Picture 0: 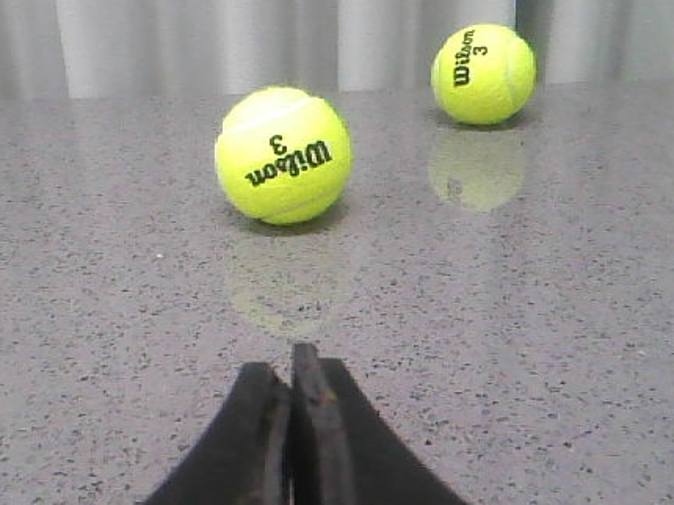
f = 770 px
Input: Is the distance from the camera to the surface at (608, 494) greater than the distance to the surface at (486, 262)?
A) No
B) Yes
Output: A)
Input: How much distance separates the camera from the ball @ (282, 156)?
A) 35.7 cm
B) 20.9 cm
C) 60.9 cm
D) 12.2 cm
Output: A)
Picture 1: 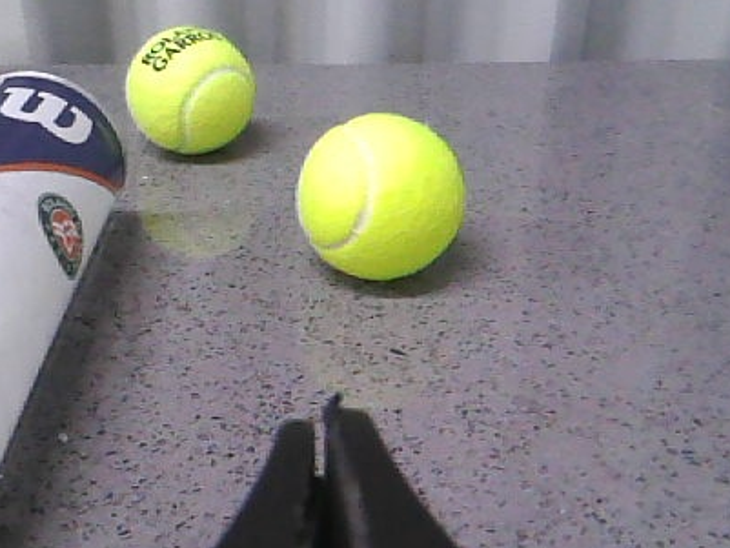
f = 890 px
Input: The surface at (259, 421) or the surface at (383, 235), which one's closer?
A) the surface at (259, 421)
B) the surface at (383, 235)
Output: A)
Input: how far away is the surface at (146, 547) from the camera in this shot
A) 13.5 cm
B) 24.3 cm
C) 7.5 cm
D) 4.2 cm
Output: B)
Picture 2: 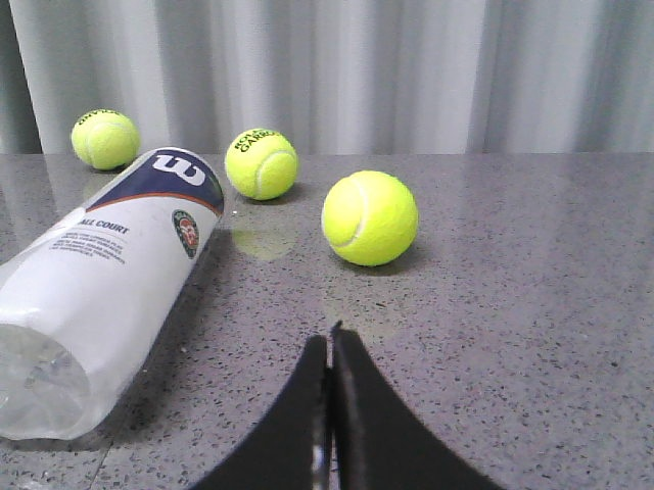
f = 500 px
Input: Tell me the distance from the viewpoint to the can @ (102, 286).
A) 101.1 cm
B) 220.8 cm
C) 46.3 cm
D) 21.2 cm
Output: D)
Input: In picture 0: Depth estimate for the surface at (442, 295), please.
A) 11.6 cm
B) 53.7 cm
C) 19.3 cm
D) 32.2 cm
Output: D)
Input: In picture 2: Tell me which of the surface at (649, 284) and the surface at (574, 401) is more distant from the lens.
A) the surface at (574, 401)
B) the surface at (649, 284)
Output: B)
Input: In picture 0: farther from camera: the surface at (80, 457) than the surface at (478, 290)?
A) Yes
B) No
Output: B)
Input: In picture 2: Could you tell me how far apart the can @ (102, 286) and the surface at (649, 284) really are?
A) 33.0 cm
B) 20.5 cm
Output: A)
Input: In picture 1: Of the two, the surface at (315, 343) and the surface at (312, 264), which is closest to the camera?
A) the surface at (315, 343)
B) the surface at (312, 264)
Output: A)
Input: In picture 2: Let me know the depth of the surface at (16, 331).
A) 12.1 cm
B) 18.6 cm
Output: B)
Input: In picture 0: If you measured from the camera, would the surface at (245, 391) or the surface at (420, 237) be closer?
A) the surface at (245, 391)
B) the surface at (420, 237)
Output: A)
